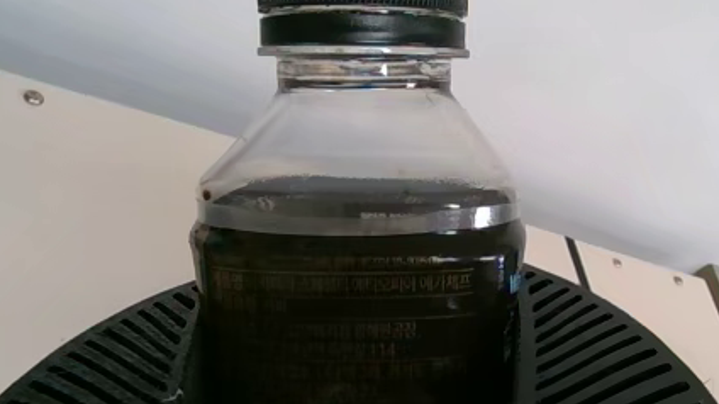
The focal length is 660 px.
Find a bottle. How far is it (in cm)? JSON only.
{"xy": [362, 238], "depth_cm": 9.7}
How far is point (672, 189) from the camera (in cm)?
86.1
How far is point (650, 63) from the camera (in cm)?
67.9
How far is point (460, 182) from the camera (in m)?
0.102
